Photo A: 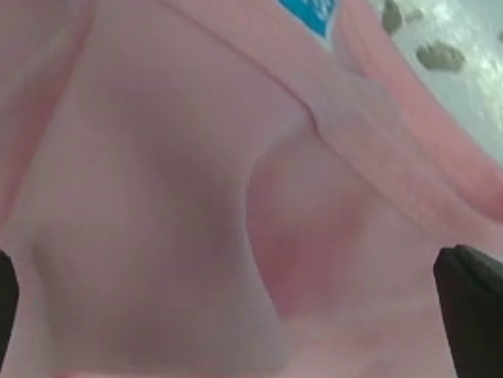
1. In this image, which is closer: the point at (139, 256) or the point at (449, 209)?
the point at (139, 256)
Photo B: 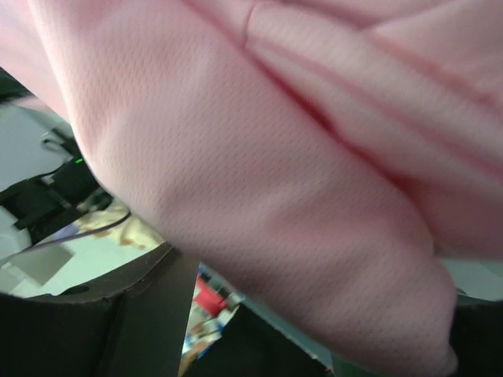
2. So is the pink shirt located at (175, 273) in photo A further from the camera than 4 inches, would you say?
yes
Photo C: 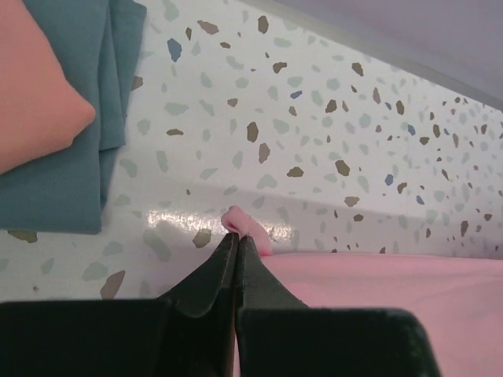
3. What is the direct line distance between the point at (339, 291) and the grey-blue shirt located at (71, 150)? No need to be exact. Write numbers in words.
ten inches
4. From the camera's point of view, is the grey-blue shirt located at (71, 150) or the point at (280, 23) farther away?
the point at (280, 23)
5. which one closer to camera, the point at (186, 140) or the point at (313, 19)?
the point at (186, 140)
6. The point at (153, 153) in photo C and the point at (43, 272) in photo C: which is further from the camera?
the point at (153, 153) in photo C
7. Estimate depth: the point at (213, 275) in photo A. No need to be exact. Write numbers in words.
seven inches
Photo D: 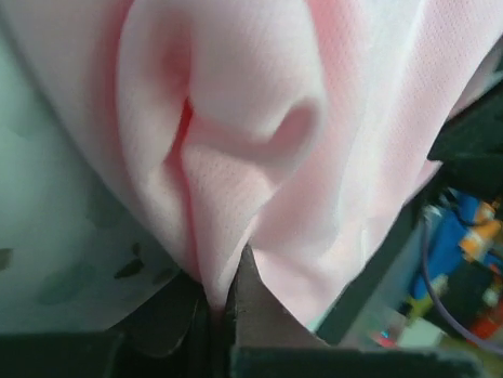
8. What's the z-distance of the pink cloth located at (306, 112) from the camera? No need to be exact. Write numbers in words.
four inches
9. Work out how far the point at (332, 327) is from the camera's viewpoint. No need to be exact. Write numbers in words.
sixteen inches
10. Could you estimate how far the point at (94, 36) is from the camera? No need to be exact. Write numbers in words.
three inches
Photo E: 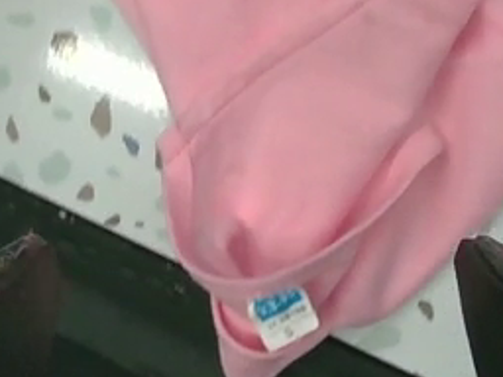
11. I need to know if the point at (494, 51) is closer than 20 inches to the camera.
yes
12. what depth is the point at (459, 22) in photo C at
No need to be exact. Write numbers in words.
thirteen inches
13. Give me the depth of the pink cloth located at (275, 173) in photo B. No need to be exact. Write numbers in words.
three inches
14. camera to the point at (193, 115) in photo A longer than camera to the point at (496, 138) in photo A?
no
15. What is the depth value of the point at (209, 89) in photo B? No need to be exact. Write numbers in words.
three inches
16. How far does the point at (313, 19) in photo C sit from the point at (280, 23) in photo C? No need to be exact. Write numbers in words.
two inches
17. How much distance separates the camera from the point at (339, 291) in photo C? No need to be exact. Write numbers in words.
eleven inches
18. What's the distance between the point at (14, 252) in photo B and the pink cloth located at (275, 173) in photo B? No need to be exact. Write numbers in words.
twenty inches
